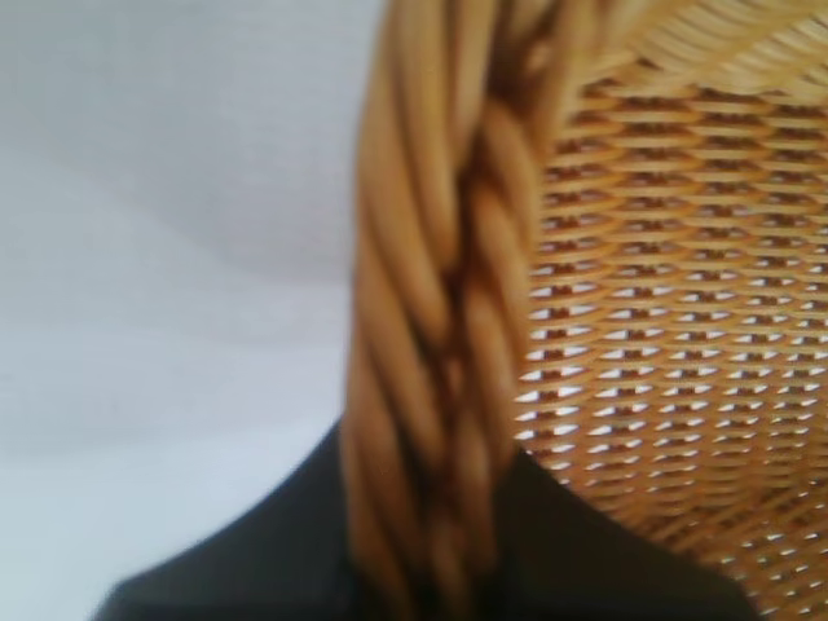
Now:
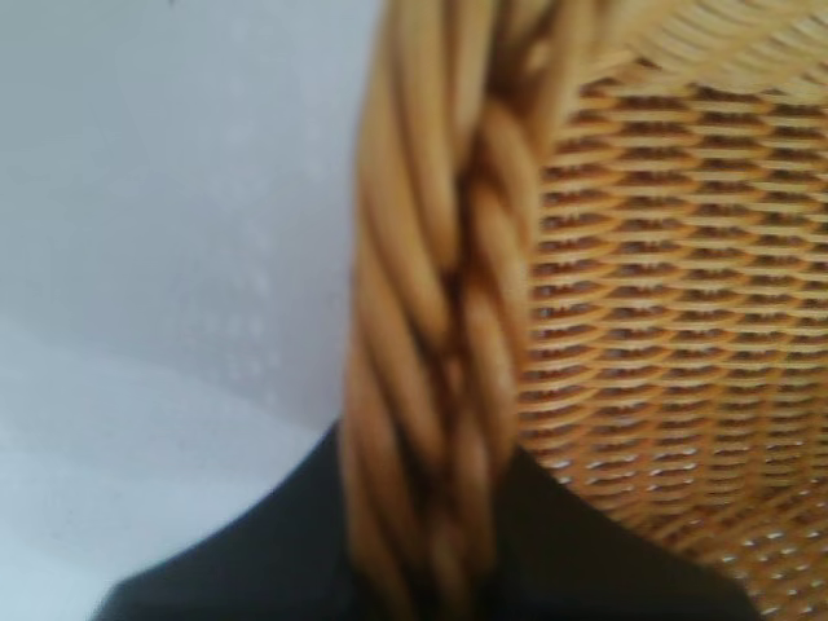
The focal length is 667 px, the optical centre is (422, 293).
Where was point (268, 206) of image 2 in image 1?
[249, 176]
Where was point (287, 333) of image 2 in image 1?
[261, 283]
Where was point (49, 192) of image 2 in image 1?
[73, 155]
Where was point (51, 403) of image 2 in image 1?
[62, 331]
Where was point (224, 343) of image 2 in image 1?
[208, 289]
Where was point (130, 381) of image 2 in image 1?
[128, 316]
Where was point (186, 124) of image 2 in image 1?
[186, 107]
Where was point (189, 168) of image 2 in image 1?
[186, 142]
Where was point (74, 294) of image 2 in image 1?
[88, 240]
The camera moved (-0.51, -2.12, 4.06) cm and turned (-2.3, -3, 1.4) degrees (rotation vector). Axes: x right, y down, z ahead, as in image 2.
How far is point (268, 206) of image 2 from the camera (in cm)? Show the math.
Match in image 1: (249, 176)
Lens distortion: small
Without the rotation = (249, 176) rotated by (2.3, 3, -1.4) degrees = (282, 154)
Parallax in y = 154 − 206 = -52 px
Pixels from centre = 154 − 293 = -139 px
Depth = (focal length × move down − pixels from centre × move ahead) / parallax = (667 × (-2.12) − (-139) × 4.06) / (-52) = (-1414.04 − (-564.34)) / (-52) = -849.7 / (-52) = 16.3 cm
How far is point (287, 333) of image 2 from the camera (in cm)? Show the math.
Match in image 1: (261, 283)
Lens distortion: small
Without the rotation = (261, 283) rotated by (2.3, 3, -1.4) degrees = (297, 260)
Parallax in y = 260 − 333 = -73 px
Pixels from centre = 260 − 293 = -33 px
Depth = (focal length × move down − pixels from centre × move ahead) / parallax = (667 × (-2.12) − (-33) × 4.06) / (-73) = (-1414.04 − (-133.98)) / (-73) = -1280.06 / (-73) = 17.5 cm
